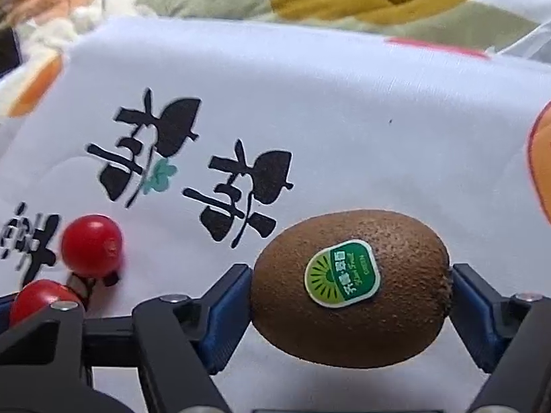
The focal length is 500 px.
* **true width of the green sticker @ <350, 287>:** 1.8 centimetres
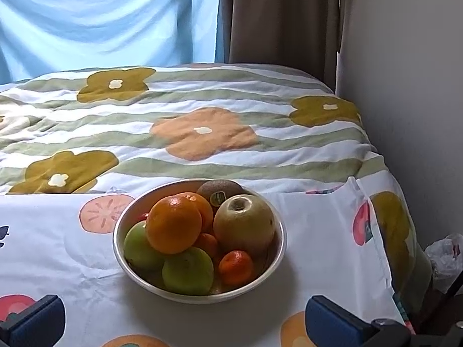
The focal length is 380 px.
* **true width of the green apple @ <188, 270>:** 5.3 centimetres
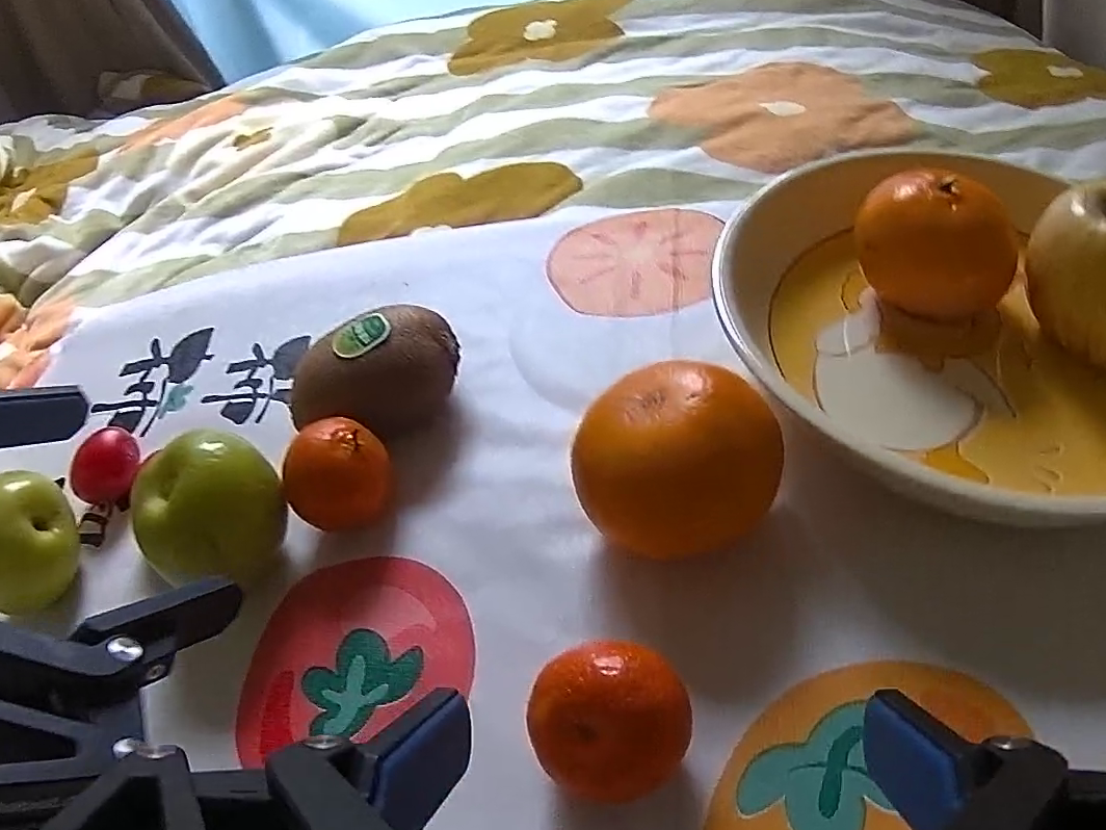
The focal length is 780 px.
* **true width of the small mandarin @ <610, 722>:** 3.8 centimetres
